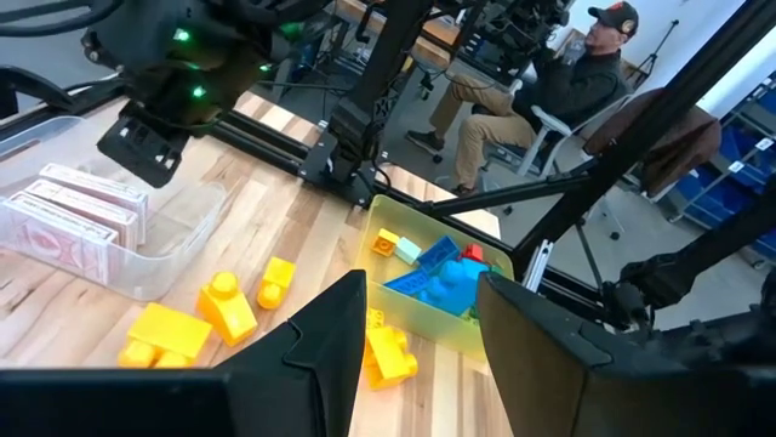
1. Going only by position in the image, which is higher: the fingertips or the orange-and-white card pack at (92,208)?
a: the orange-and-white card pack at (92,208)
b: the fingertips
a: the orange-and-white card pack at (92,208)
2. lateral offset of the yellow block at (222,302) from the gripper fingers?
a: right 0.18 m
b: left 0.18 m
b: left 0.18 m
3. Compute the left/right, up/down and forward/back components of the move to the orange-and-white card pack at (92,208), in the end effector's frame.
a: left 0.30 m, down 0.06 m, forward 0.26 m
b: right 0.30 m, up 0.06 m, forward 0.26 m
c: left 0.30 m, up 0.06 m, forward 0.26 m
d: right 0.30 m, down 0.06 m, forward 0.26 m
a: left 0.30 m, down 0.06 m, forward 0.26 m
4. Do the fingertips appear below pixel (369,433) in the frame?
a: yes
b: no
b: no
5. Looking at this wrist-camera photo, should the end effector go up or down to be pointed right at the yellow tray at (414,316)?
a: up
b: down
b: down
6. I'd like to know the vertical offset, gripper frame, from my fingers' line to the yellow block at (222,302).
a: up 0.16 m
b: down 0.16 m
b: down 0.16 m
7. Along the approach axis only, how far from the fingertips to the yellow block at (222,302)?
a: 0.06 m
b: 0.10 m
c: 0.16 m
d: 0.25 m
d: 0.25 m
